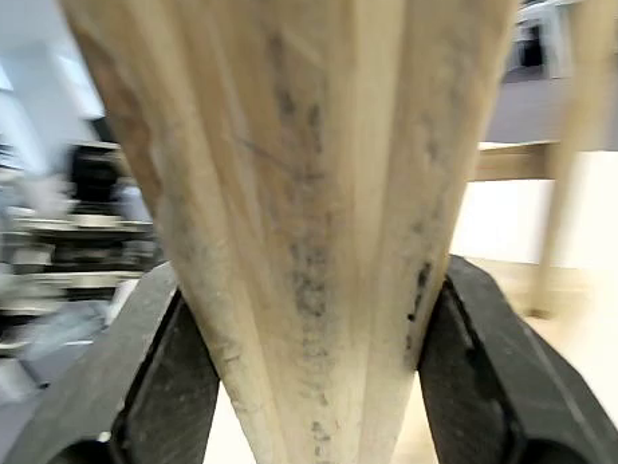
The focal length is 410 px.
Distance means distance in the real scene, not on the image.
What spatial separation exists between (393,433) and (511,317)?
4.5 cm

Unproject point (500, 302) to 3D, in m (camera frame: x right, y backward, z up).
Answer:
(0.031, -0.065, -0.011)

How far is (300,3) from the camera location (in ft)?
0.125

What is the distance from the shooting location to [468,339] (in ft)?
0.200

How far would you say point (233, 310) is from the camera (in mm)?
62

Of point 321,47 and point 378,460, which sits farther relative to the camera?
point 378,460

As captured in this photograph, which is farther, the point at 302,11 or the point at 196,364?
the point at 196,364

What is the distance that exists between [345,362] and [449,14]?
54mm

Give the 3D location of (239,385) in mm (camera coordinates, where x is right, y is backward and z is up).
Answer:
(-13, -76, -28)

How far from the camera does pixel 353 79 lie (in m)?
0.042

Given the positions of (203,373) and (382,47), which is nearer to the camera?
(382,47)

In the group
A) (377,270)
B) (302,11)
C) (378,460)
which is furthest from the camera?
(378,460)

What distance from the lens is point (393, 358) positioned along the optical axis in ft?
0.238

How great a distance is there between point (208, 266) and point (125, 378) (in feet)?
0.061

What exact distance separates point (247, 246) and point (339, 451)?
5.6 centimetres

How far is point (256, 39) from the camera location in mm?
40

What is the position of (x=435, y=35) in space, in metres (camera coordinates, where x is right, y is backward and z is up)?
(0.013, -0.041, 0.020)

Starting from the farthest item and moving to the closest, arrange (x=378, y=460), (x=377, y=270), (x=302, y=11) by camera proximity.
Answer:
(x=378, y=460), (x=377, y=270), (x=302, y=11)

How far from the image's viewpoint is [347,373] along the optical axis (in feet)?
0.234

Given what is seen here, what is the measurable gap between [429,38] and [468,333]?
42 millimetres

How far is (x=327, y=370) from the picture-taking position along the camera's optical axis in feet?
0.231

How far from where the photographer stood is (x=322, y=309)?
6.1cm

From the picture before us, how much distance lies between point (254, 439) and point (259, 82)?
76 mm
